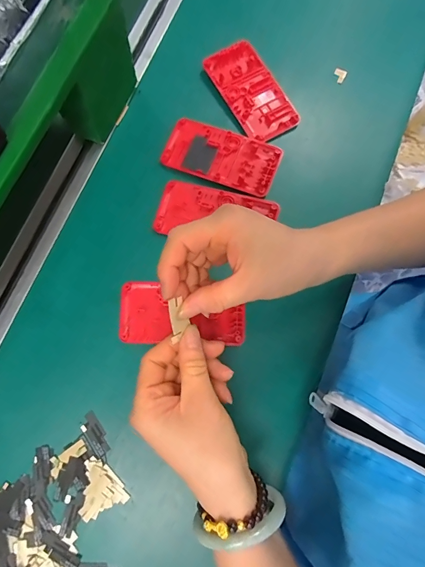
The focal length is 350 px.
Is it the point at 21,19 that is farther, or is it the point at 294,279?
the point at 21,19

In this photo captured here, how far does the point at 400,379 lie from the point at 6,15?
41.4 centimetres

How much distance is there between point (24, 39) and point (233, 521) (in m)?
0.402

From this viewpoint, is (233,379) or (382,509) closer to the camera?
(382,509)

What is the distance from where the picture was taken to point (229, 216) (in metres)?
0.217

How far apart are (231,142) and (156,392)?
287 millimetres

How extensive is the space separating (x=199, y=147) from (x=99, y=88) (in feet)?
0.380

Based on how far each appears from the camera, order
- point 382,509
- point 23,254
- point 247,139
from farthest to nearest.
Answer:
point 247,139, point 23,254, point 382,509

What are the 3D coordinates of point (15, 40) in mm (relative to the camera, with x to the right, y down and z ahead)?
(-168, -206, 287)

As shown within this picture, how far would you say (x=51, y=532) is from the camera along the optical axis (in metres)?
0.286

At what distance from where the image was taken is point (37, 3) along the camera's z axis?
11.71 inches

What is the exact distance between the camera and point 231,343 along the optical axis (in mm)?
335

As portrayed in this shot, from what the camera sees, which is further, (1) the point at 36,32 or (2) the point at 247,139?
(2) the point at 247,139

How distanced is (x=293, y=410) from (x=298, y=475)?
5.8cm

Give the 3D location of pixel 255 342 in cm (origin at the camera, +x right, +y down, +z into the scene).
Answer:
(3.9, 5.8, 33.9)

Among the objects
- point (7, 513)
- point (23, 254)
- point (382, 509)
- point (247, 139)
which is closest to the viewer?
point (382, 509)

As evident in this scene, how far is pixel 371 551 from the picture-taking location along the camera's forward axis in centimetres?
19.6

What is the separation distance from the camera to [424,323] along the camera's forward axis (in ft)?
0.825

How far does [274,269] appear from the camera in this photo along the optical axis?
23.2 cm

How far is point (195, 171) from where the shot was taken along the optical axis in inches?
15.02

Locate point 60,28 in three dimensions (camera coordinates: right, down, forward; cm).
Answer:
(-13.2, -21.8, 29.4)

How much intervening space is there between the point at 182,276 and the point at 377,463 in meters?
0.163

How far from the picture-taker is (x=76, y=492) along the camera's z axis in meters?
0.297
